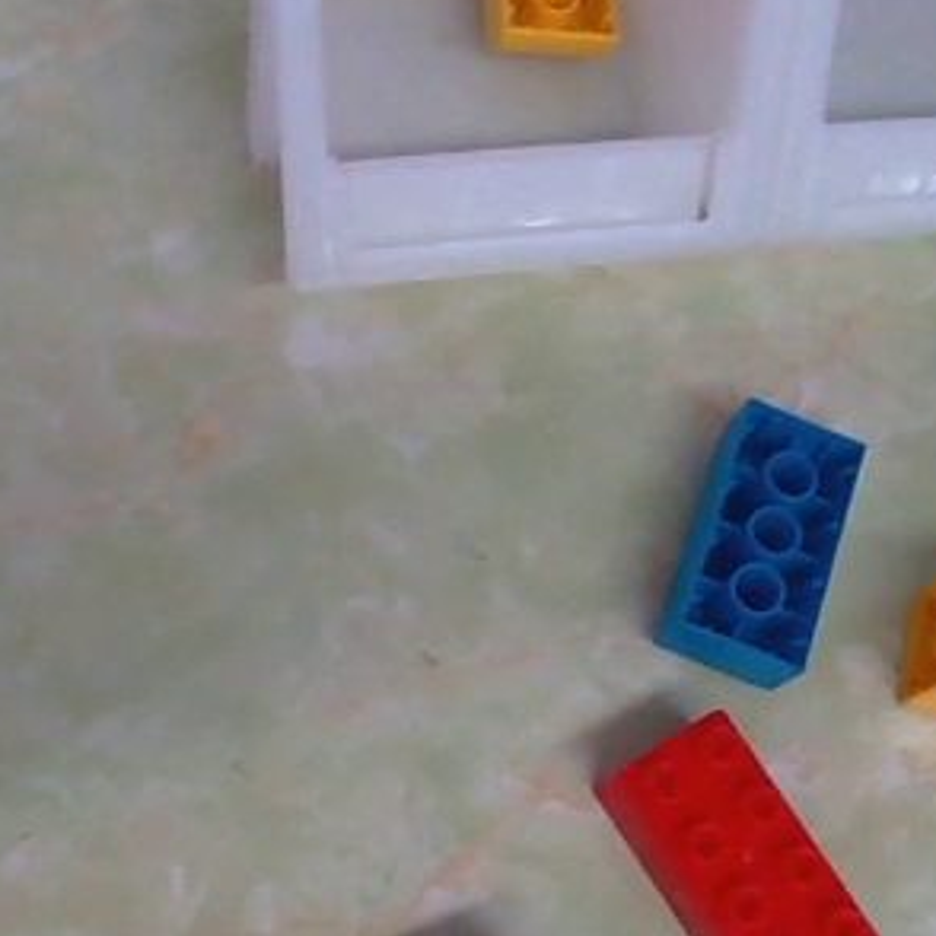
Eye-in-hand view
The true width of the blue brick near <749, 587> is 3.5 centimetres.
